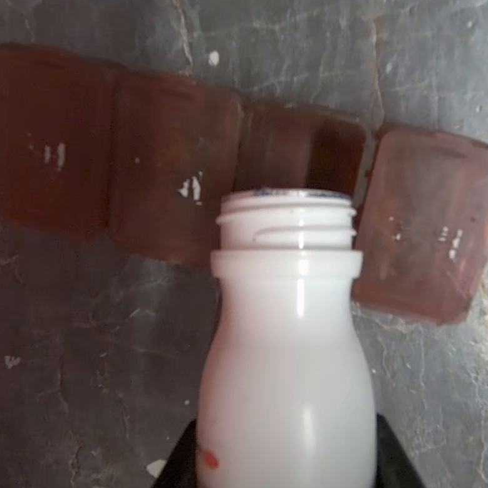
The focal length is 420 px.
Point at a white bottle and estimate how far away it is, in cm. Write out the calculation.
Location: (287, 450)
Opposite edges: (201, 384), (371, 385)
Apparent span = √((371 − 201)² + (385 − 384)²) = 170 px
True span ≈ 3.0 cm
Distance = focal length × true span / apparent span = 420 × 3.0 / 170 = 7.4 cm
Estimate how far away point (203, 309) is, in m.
0.13
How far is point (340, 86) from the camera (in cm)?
10.9
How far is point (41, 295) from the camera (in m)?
0.13
